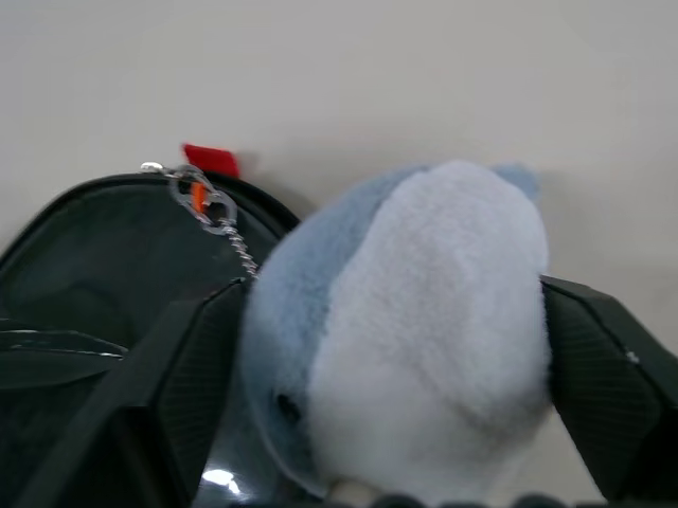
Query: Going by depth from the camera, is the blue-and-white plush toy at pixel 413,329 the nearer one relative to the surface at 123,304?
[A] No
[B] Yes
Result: [B]
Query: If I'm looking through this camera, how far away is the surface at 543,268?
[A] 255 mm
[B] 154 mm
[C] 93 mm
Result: [C]
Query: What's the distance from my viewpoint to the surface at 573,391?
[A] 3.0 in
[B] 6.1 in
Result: [A]
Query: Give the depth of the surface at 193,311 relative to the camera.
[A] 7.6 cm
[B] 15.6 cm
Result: [A]
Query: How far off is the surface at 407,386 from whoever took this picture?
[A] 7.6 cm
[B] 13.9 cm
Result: [A]
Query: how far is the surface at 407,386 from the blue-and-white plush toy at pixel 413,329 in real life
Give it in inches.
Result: 0.4 in
